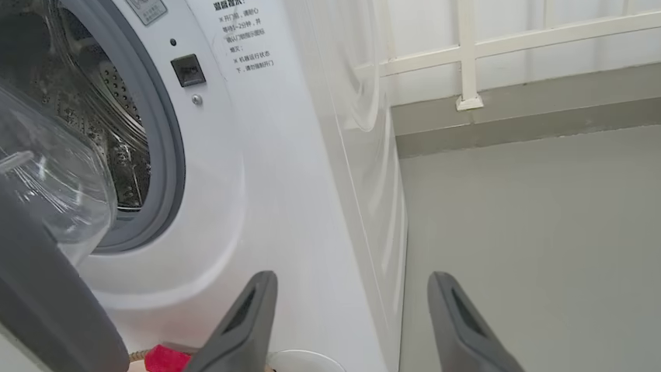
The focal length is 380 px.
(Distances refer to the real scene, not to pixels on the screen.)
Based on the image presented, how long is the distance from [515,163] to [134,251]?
3.120 feet

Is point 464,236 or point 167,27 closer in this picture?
point 167,27

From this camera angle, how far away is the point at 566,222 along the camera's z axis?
0.779 m

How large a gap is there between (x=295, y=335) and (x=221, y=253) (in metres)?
0.139

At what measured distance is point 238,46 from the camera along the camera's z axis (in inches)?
11.86

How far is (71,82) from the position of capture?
0.757 m

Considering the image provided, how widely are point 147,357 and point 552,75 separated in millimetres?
1394

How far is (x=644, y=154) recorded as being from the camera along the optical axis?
924 millimetres

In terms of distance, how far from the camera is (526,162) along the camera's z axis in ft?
3.380

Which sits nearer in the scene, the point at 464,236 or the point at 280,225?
the point at 280,225

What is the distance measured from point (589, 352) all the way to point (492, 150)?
72.1 cm

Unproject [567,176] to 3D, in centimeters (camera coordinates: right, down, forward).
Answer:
(57.8, -2.3, 92.8)

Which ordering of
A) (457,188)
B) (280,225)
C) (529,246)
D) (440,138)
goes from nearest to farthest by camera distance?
(280,225)
(529,246)
(457,188)
(440,138)

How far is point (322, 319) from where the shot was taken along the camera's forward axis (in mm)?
436

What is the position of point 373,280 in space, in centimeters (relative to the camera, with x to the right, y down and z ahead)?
(5.3, 11.6, 45.3)

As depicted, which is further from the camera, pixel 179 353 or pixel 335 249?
pixel 179 353

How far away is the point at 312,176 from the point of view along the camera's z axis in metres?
0.344

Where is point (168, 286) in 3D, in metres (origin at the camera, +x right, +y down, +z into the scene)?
(-0.209, 0.128, 0.478)

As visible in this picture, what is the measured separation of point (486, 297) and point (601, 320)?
17.7cm

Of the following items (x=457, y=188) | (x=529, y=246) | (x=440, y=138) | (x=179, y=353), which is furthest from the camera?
(x=440, y=138)

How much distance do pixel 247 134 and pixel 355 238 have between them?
145 millimetres

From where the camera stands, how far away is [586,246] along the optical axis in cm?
70.5

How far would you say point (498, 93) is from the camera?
51.44 inches
